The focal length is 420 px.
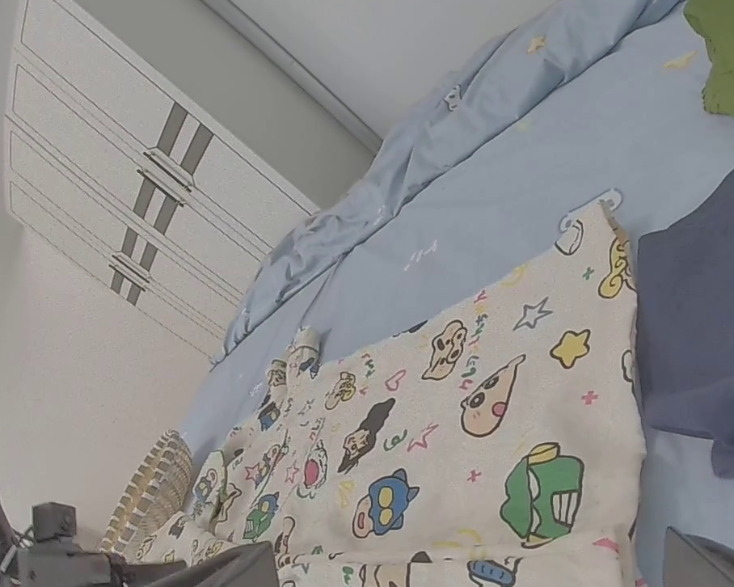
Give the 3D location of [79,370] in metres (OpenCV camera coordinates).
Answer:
(-1.828, 0.432, 2.426)

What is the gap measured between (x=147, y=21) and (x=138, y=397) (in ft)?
6.936

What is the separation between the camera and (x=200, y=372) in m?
2.624

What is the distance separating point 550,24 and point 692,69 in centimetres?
31.3

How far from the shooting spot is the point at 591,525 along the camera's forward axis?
0.369 ft

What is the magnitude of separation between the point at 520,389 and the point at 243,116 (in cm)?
154.2

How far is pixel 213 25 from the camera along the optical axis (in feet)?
5.120

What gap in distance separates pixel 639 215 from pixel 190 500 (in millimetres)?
744

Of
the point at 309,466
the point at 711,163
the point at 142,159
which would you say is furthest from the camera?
the point at 142,159

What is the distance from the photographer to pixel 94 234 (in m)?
2.040

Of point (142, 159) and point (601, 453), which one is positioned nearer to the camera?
point (601, 453)

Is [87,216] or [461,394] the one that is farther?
[87,216]

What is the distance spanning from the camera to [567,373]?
7.19 inches

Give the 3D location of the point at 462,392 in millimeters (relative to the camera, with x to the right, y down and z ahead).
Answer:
(58, 61, 249)

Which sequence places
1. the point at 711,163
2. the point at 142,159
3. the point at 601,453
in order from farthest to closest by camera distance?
the point at 142,159 > the point at 711,163 > the point at 601,453

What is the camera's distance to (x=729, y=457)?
0.087 meters

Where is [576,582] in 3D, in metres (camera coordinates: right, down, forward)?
(0.062, 0.090, 0.101)

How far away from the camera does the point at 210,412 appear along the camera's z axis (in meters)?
0.958

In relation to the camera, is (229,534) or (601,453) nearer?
(601,453)

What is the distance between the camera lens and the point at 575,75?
48.7 cm

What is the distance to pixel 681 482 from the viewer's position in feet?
0.360

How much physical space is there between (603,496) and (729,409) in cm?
5.4

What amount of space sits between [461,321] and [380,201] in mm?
478
